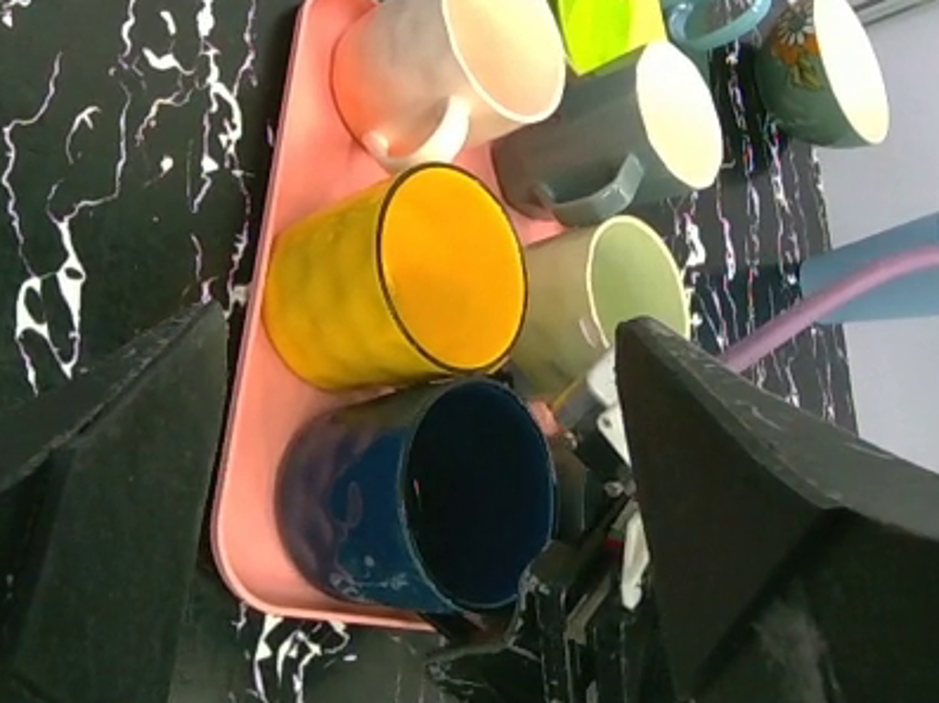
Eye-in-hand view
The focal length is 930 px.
what's the side-to-side gap from the fingers to the dark blue mug at (460, 476)
[cm]
right by 1.1 centimeters
From the camera, how far is the dark blue mug at (460, 476)? [cm]
approximately 40.5 centimeters
In this image, is the pink tray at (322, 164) less than 20 centimeters from the tips of the fingers? Yes or no?
no
Please find the distance between the yellow mug at (396, 313) and the gripper's fingertips. [cm]
approximately 19.7 centimeters
